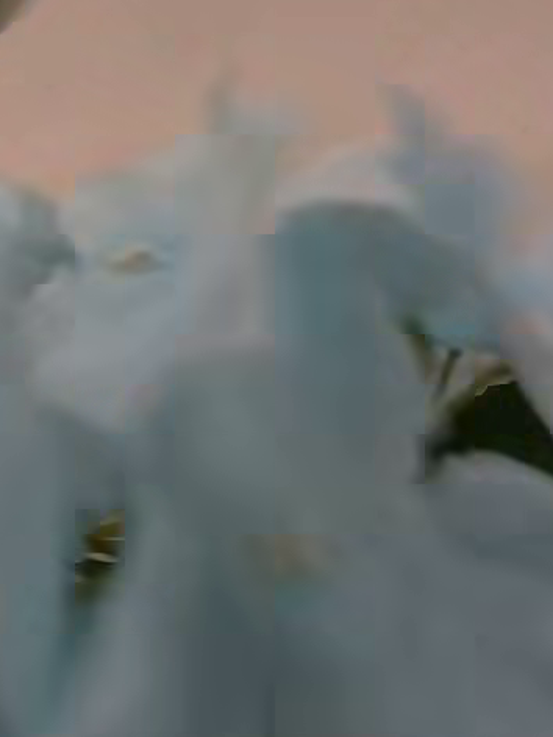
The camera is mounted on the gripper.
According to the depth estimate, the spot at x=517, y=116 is 162 millimetres from the camera.
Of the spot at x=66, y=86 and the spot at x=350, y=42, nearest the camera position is the spot at x=350, y=42.
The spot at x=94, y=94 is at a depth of 240 millimetres.
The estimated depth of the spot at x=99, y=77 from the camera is 242 millimetres.
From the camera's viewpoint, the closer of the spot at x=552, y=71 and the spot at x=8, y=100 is the spot at x=552, y=71.
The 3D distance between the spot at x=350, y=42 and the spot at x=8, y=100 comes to 162 millimetres.
